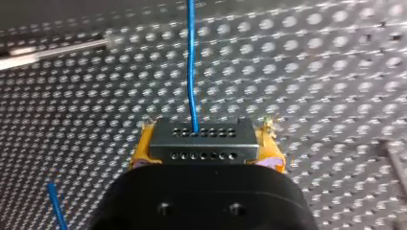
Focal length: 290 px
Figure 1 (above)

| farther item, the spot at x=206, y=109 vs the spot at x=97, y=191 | the spot at x=97, y=191 |
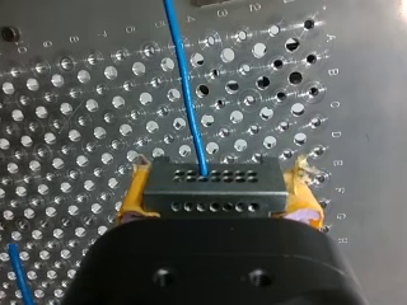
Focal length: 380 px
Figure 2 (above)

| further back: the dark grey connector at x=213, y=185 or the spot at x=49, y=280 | the spot at x=49, y=280 |
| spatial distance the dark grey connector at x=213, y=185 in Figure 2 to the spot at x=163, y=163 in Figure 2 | 0.9 in |
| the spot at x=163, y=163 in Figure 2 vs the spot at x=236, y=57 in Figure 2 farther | the spot at x=236, y=57 in Figure 2 |
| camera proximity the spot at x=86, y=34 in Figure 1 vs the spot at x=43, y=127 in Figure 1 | the spot at x=86, y=34 in Figure 1 |
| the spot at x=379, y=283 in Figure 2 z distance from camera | 11.1 in |
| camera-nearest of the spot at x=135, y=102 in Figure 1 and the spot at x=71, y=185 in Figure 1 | the spot at x=135, y=102 in Figure 1 |
